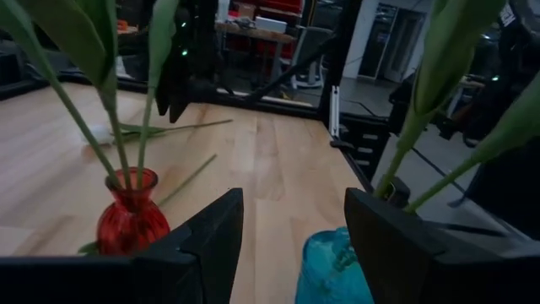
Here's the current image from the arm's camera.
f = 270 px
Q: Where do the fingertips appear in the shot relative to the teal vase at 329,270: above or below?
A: Above.
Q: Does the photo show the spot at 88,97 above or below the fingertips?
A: Above.
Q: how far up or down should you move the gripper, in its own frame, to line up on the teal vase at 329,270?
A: Down by 3.7 inches.
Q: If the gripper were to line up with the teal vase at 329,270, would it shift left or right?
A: Right.
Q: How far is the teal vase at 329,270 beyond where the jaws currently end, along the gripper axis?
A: 2.5 inches.
